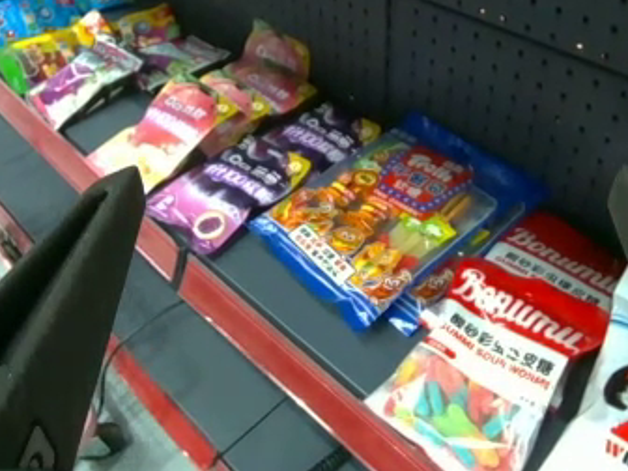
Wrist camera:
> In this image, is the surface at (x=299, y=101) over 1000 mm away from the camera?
No.
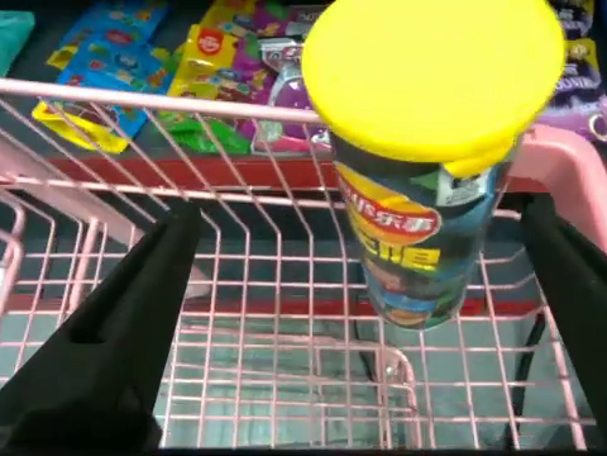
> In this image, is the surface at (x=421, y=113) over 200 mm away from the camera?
No.
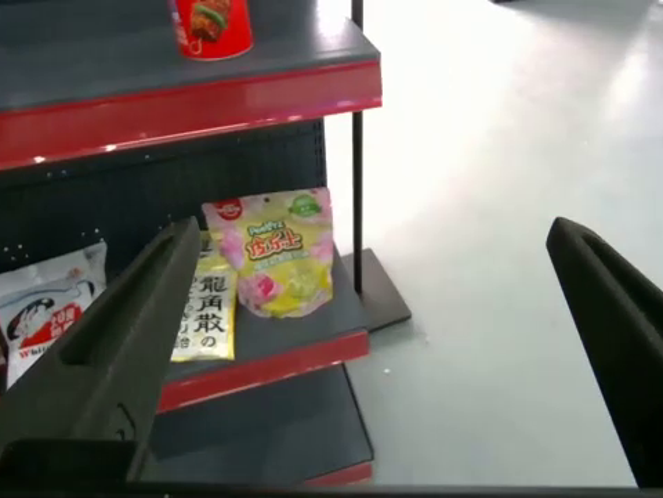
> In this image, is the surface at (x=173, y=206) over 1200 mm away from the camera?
No.
